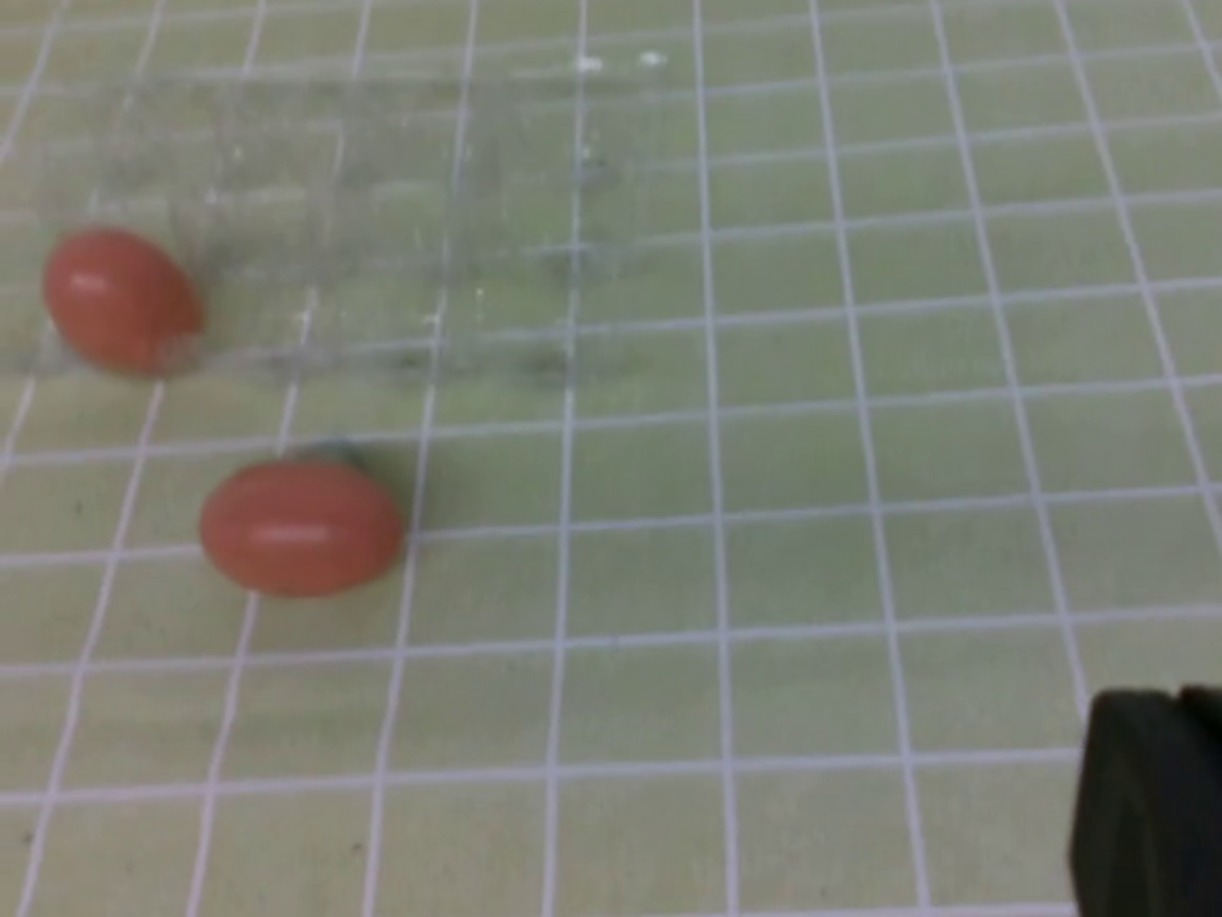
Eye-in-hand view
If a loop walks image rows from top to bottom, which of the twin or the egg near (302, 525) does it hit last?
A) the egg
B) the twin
A

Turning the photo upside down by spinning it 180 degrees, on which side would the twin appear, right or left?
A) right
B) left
A

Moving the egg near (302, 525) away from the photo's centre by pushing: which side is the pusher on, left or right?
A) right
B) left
A

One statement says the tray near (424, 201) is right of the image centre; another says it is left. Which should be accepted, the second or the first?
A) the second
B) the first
A

